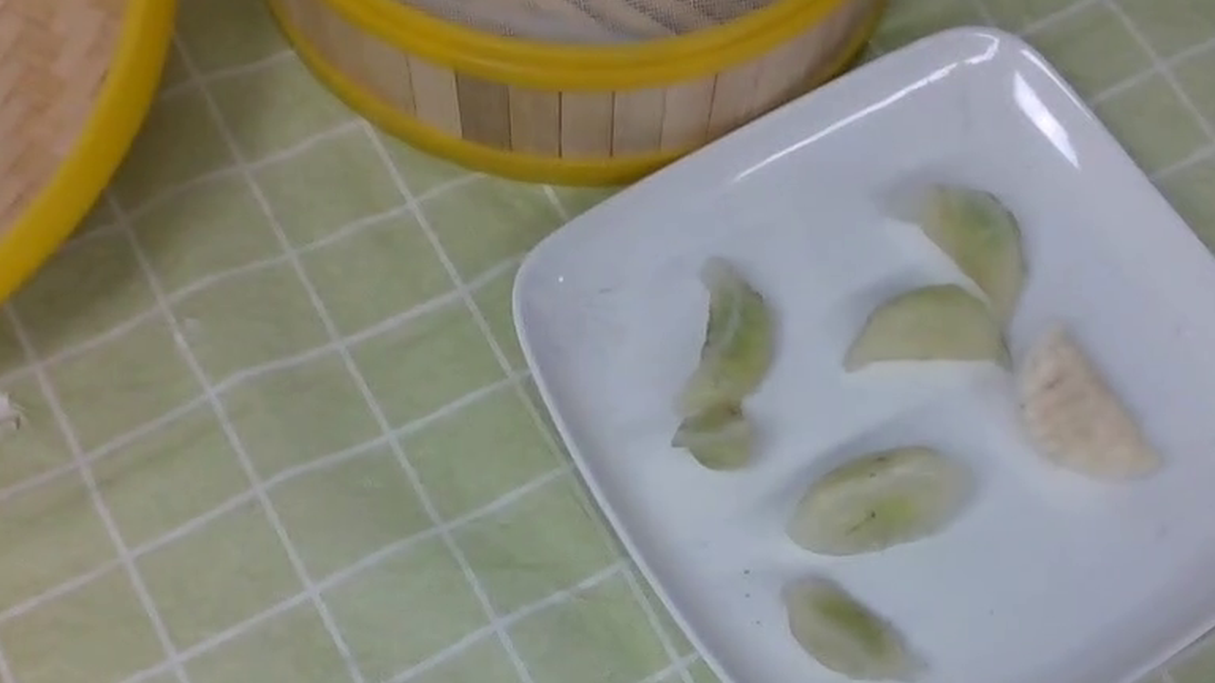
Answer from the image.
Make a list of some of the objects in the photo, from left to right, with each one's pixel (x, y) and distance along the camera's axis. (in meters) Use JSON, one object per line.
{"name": "white dumpling", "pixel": [845, 636], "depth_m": 0.470}
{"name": "white dumpling", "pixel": [948, 323], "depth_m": 0.498}
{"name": "white dumpling", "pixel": [1071, 415], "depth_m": 0.488}

